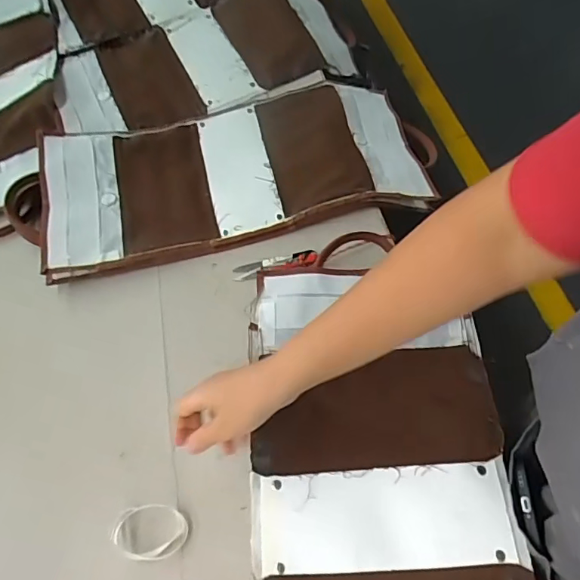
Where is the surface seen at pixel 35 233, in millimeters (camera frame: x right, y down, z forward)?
(-327, -72, 638)

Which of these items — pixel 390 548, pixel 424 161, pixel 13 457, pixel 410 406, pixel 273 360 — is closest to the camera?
pixel 273 360

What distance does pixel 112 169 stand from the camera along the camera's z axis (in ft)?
2.272

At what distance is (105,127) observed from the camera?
74.9 centimetres

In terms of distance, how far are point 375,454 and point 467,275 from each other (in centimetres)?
23.1

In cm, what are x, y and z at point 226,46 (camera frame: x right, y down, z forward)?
(-10.5, -40.0, 81.4)

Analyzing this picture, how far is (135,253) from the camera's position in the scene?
61.5 cm

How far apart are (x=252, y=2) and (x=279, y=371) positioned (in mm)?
746

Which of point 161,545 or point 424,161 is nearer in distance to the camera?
point 161,545

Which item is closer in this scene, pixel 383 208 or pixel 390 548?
pixel 390 548

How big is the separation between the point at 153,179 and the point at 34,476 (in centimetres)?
39.5

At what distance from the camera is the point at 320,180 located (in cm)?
64.4

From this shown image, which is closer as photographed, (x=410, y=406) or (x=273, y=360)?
(x=273, y=360)

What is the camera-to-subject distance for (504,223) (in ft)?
1.051

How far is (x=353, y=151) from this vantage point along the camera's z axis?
2.238 ft

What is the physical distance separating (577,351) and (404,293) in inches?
5.33

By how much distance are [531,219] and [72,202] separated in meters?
0.574

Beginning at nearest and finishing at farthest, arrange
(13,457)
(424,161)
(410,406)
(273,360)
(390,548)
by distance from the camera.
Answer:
(273,360)
(390,548)
(410,406)
(13,457)
(424,161)

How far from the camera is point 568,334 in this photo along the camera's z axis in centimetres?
25.3

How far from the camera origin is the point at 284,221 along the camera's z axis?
2.073 feet

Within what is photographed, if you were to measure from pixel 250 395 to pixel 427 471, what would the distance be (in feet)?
0.669

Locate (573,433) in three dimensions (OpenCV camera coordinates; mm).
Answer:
(142, 72, 238)

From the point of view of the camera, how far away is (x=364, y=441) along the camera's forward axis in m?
0.493
